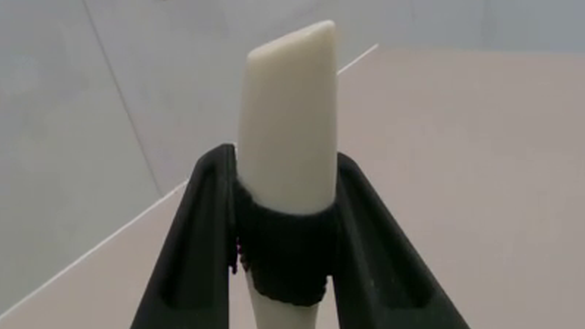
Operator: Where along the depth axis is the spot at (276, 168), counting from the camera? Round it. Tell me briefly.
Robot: Around 9 centimetres.
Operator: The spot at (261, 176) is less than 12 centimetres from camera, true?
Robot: Yes.
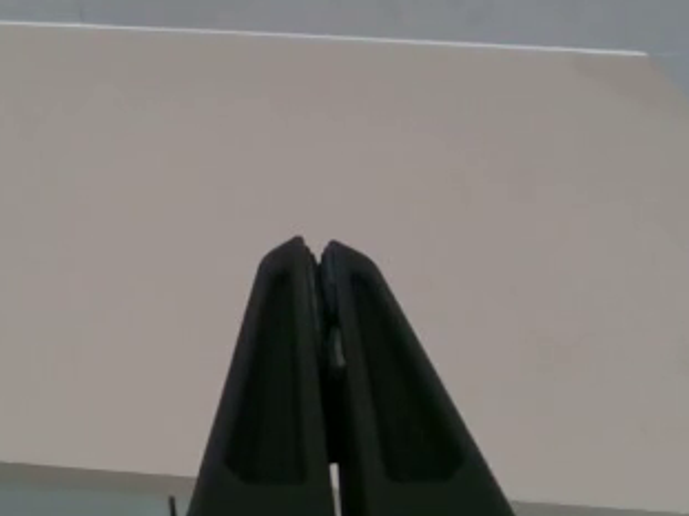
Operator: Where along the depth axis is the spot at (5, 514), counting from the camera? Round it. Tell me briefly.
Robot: Around 36 centimetres.
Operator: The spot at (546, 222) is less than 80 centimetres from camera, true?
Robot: Yes.
